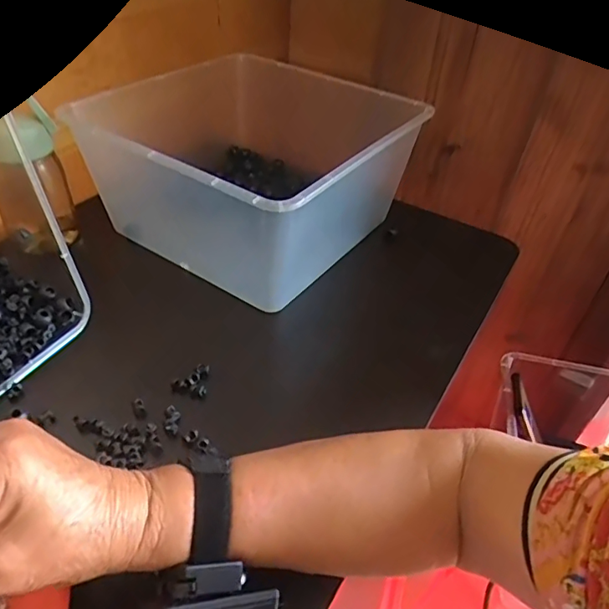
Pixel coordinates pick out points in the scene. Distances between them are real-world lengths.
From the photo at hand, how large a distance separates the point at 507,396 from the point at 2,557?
22.15 inches

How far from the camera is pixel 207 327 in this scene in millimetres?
536

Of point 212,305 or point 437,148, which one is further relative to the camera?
point 437,148

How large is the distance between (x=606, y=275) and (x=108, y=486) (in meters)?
0.942

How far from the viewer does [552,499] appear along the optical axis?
10.06 inches

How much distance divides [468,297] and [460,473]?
31.9cm

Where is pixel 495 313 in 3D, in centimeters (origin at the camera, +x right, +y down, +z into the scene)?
(36.7, 1.7, 98.3)

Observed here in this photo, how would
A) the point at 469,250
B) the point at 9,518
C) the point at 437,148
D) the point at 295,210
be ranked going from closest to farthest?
1. the point at 9,518
2. the point at 295,210
3. the point at 469,250
4. the point at 437,148

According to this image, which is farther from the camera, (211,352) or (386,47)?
(386,47)

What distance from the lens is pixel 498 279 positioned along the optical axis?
0.578 metres

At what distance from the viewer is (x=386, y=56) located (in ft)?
2.056

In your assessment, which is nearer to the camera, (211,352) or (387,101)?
(211,352)

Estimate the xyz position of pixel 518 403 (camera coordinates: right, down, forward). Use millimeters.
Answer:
(260, 121, 623)

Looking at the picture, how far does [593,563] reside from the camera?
22.9 cm

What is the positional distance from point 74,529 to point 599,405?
2.622ft

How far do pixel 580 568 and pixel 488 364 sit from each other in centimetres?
68.0

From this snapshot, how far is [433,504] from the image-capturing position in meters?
0.305

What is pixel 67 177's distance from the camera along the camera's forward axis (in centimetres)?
54.9

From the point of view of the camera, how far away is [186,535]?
0.271 metres

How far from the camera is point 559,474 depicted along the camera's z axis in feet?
0.856

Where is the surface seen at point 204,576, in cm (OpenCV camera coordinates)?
(-5.1, 14.0, 26.3)

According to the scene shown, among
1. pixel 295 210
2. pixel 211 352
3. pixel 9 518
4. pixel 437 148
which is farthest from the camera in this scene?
pixel 437 148

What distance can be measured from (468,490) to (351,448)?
0.239ft
